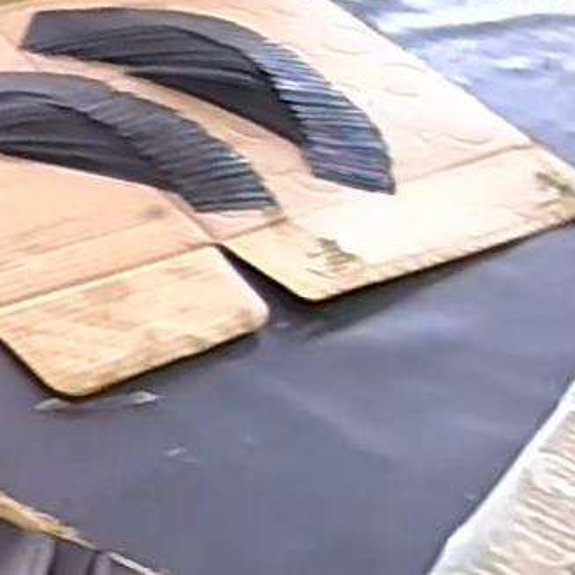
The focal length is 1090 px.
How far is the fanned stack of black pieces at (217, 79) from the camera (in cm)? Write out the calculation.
Endpoints: (32, 16), (393, 175)
Physical size ≈ 27.7 cm
Apparent size = sqrt((393 - 32)^2 + (175 - 16)^2) = 394 px
Depth = focal length * physical size / apparent size = 1090 * 27.7 / 394 = 76.6 cm
